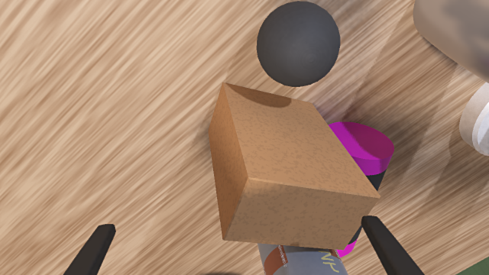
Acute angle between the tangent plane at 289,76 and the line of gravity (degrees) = 52
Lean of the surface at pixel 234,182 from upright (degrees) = 0
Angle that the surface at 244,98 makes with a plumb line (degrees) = 0
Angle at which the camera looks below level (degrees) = 56
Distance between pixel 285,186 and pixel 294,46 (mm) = 83
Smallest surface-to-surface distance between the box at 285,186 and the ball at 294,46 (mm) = 20
